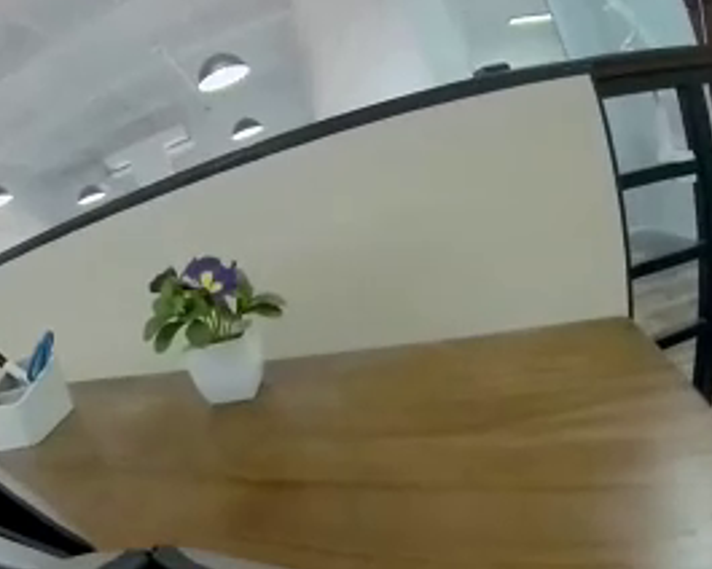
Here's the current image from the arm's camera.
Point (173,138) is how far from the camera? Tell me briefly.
The camera is 218.6 inches from point (173,138).
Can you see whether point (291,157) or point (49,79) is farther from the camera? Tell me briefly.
That would be point (49,79).
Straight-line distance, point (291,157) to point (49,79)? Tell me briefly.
The distance is about 187.8 inches.
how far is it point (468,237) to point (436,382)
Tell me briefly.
Best guess: 16.0 inches.
